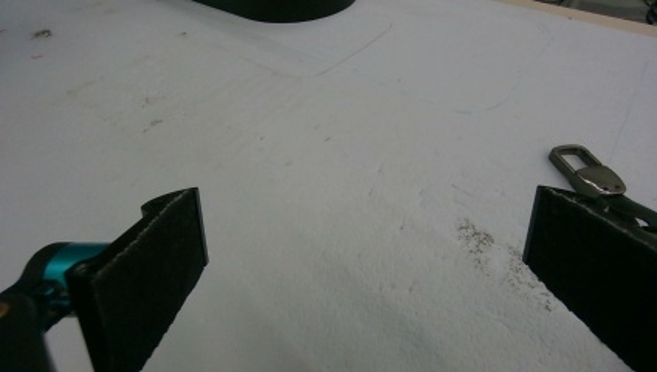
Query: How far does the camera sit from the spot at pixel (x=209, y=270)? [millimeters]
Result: Approx. 162 mm
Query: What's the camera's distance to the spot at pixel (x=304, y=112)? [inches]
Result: Approx. 9.5 in
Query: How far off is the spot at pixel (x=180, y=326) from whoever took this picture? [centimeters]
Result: Approx. 14.5 cm
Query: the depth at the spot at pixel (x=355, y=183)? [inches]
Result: Approx. 7.7 in
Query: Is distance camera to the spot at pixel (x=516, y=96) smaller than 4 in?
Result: No
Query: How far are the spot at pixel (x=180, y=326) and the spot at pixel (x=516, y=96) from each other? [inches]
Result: Approx. 10.1 in
